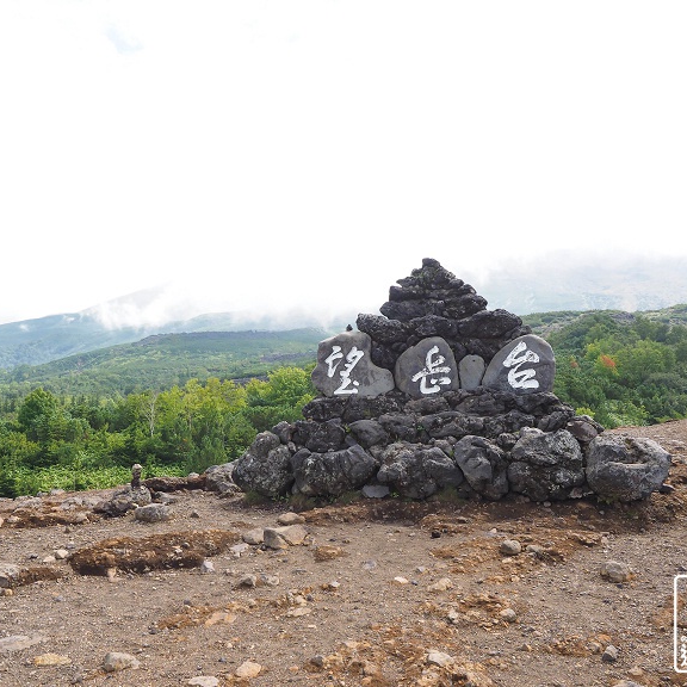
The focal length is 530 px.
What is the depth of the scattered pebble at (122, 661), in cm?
472.3
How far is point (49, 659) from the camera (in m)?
4.875
